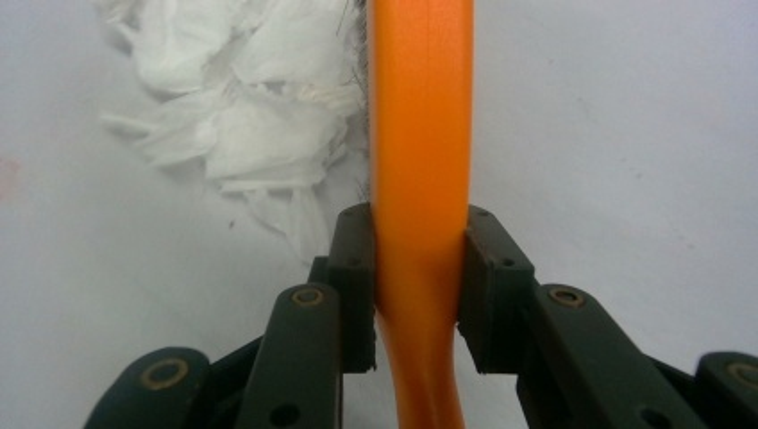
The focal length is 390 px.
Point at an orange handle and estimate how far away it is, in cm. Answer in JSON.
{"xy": [419, 31], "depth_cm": 8.1}
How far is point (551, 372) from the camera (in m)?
0.061
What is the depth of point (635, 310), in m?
0.154
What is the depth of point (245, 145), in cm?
17.6
